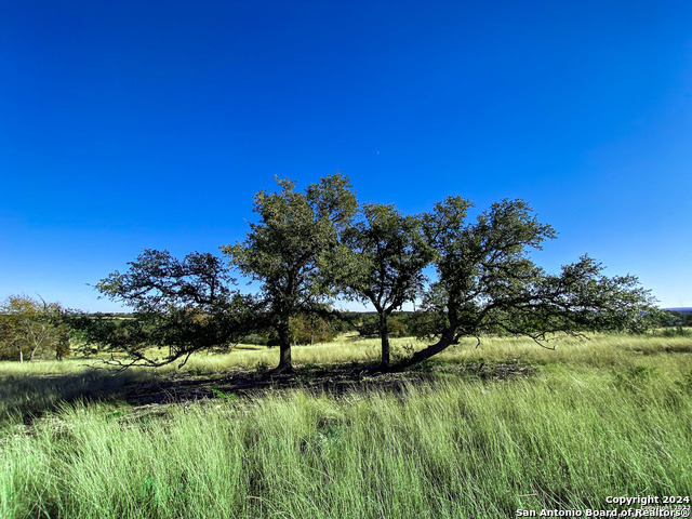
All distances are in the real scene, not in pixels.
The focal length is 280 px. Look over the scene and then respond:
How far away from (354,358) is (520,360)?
1107 centimetres

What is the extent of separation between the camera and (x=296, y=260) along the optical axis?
13164 mm

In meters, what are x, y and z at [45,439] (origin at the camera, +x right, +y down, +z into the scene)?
(-5.27, 3.16, 4.84)

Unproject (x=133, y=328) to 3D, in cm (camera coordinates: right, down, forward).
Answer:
(-875, 283, 1136)

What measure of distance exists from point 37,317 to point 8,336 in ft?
15.7

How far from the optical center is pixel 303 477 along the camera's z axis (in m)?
3.22

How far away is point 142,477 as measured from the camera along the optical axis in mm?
3494

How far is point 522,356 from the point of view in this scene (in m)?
18.5

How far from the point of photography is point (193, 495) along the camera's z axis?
3096 mm

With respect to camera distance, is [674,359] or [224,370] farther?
[224,370]

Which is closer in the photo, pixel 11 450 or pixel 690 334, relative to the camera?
pixel 11 450

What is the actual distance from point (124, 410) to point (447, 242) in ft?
42.8

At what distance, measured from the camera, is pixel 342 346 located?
2766cm

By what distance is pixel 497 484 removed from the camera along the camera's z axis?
3.03 m

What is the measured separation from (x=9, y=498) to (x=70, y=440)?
236 centimetres

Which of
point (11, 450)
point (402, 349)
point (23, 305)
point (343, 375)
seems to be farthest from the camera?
point (23, 305)

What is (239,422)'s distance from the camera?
5.39 meters

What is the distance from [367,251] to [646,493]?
1196 centimetres

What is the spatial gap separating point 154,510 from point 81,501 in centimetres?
92

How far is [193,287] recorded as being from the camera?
13414 millimetres

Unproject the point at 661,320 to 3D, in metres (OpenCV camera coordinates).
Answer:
(10.61, 2.06, 9.28)

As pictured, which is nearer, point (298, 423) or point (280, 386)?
point (298, 423)

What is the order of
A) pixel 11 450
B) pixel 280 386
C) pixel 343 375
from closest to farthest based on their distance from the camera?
pixel 11 450 → pixel 280 386 → pixel 343 375
